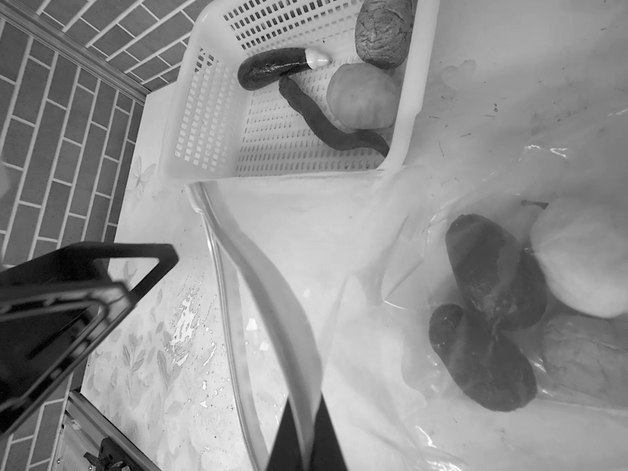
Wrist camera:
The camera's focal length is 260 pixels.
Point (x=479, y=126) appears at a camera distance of 11.2 inches.
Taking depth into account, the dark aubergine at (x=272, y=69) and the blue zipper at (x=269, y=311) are 16.3 inches apart.
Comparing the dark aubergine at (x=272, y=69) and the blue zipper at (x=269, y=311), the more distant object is the dark aubergine.
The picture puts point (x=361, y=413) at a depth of 11.0 inches.
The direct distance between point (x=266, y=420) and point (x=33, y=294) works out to 12.2 inches.
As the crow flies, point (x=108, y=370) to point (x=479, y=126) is 29.8 inches.
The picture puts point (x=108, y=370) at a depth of 21.1 inches.
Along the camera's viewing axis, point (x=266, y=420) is 13.1 inches out.
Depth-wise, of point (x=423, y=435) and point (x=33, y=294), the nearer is point (x=33, y=294).
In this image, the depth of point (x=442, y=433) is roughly 9.5 inches.
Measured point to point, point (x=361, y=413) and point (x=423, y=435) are 2.4 inches apart.
